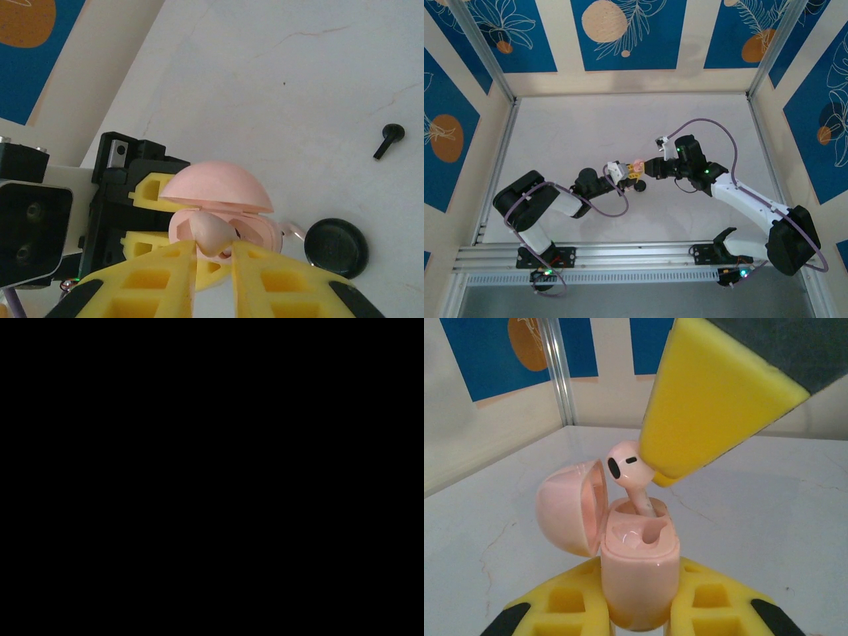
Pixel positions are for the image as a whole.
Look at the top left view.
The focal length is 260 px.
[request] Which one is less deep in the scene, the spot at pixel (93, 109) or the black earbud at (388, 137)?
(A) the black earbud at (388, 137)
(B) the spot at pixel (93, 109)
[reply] A
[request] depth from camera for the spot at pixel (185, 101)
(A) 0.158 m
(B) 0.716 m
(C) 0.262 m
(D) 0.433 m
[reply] D
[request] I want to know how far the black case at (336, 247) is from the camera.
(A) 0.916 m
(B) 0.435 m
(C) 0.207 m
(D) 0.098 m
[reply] C
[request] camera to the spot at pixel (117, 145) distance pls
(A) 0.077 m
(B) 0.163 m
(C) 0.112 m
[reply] B
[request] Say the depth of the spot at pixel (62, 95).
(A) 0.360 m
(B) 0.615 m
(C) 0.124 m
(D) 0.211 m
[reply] B
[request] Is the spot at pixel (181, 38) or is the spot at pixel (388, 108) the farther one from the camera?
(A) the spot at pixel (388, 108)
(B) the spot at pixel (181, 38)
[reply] B
